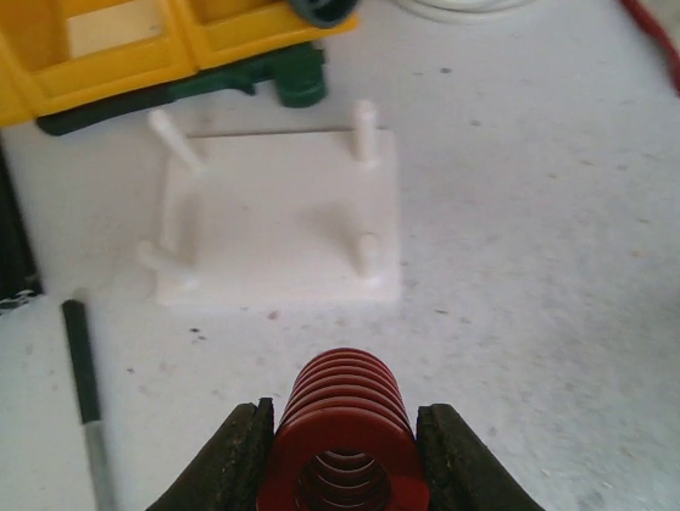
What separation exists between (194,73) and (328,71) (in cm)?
9.8

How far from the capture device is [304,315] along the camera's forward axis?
1.024 feet

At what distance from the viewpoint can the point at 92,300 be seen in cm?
32.6

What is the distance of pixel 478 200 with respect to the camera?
1.064ft

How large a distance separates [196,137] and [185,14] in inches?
3.21

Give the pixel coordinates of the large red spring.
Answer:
(343, 453)

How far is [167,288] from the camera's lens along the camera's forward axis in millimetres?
320

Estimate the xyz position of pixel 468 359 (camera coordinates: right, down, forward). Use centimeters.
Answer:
(8.1, 6.5, 29.7)

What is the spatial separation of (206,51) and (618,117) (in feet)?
0.962

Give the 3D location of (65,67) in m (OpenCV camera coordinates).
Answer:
(-0.188, -0.128, 0.326)

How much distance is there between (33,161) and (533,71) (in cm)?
37.9

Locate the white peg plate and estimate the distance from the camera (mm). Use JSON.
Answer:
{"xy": [278, 228], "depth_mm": 319}

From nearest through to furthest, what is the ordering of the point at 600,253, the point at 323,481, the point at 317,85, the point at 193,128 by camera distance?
the point at 323,481 < the point at 600,253 < the point at 317,85 < the point at 193,128

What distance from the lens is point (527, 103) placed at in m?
0.341

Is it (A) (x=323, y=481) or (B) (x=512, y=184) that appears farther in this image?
(B) (x=512, y=184)

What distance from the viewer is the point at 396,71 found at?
356 mm

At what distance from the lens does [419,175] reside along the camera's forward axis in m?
0.333

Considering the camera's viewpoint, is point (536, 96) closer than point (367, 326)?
No

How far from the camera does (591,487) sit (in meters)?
0.271
